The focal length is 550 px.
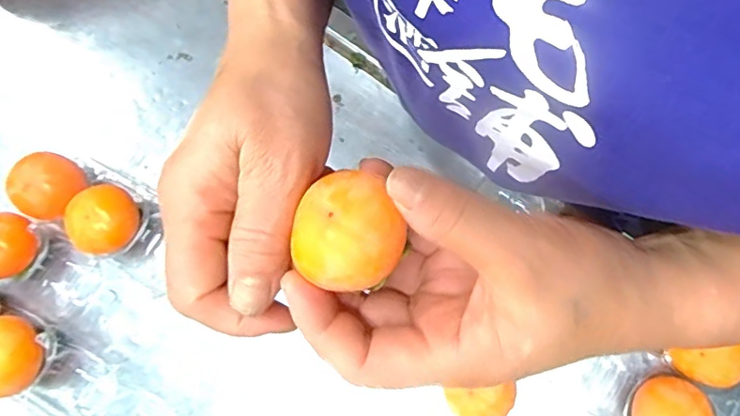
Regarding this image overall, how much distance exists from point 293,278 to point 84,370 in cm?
27.6

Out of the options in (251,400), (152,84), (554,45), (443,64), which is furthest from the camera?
(152,84)

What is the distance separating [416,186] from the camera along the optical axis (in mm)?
202

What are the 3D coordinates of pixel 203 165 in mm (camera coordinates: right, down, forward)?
(-62, -17, 216)

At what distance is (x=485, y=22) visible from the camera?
0.186 m

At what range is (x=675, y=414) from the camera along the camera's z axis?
320 mm

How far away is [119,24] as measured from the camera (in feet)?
1.615

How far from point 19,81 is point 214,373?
300mm

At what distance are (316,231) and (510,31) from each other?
0.328ft

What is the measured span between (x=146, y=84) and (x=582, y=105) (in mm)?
395

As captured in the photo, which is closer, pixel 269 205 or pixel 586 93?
pixel 586 93

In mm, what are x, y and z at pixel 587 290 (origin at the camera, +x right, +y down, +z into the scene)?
(79, 30, 192)

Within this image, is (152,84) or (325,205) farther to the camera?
(152,84)

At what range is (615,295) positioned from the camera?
0.195m

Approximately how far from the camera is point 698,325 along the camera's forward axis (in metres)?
0.203

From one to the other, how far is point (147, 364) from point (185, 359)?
25 millimetres

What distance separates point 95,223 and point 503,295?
314mm

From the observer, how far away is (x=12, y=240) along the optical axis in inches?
16.41

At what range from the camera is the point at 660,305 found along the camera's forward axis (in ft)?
0.655

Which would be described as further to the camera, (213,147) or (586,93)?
(213,147)

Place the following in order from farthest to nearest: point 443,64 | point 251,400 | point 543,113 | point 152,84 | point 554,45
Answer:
point 152,84
point 251,400
point 443,64
point 543,113
point 554,45

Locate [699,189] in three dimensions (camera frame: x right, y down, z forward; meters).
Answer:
(0.112, -0.006, 0.173)

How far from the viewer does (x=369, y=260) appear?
19.7cm
